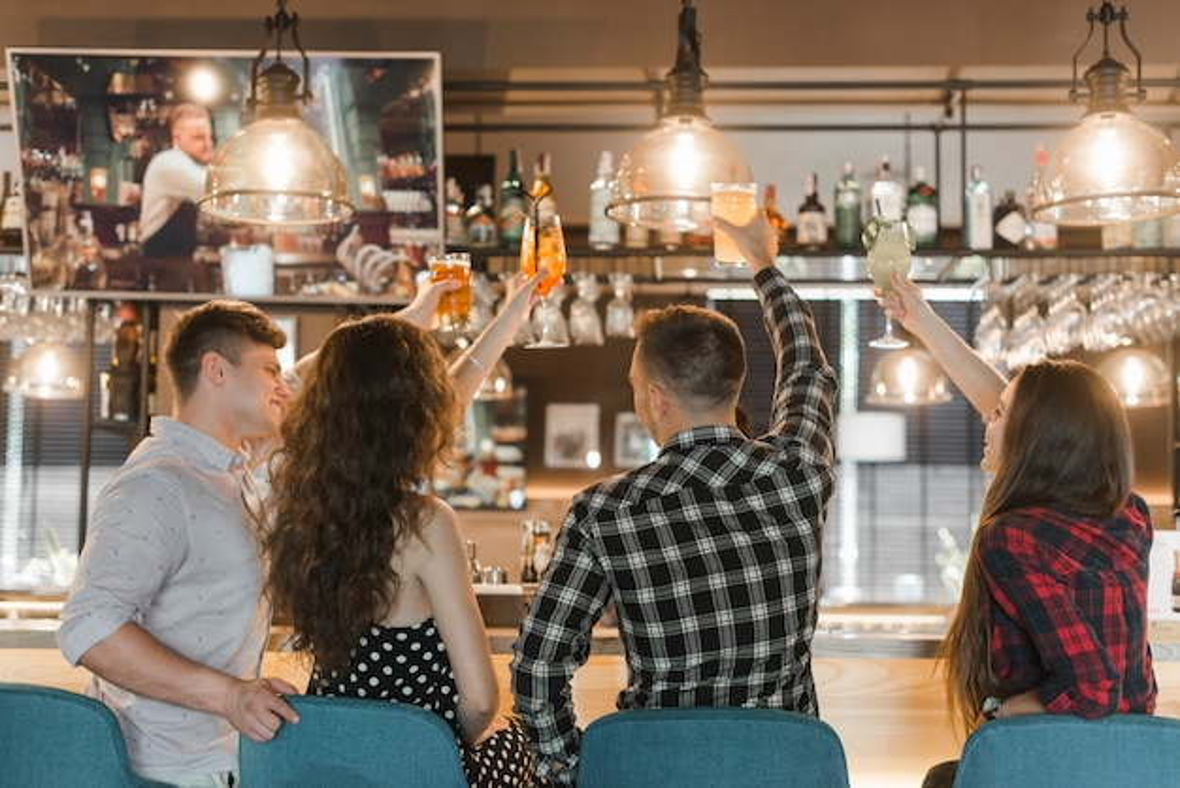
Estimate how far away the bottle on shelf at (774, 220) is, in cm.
532.8
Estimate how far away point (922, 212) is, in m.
5.129
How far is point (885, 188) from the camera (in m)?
4.938
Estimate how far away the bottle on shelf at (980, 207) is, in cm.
498.8
